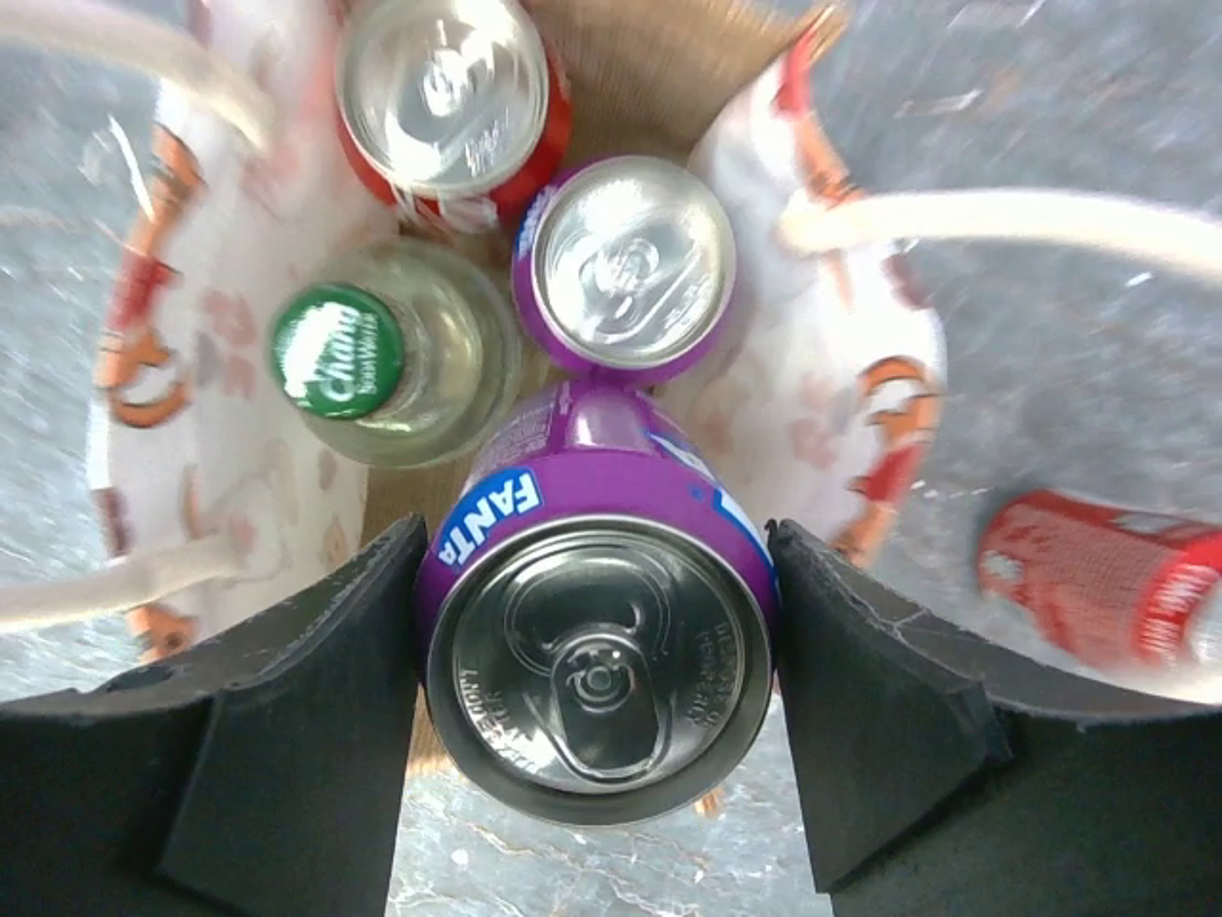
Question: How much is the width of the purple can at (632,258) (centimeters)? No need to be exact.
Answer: Best guess: 6 centimeters.

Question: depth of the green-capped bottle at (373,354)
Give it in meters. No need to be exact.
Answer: Roughly 0.15 meters.

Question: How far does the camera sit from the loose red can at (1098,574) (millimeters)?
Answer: I'd estimate 256 millimeters.

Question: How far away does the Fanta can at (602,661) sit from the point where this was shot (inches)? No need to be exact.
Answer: It's about 5 inches away.

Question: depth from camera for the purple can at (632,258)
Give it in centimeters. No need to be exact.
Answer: The purple can at (632,258) sits about 20 centimeters away.

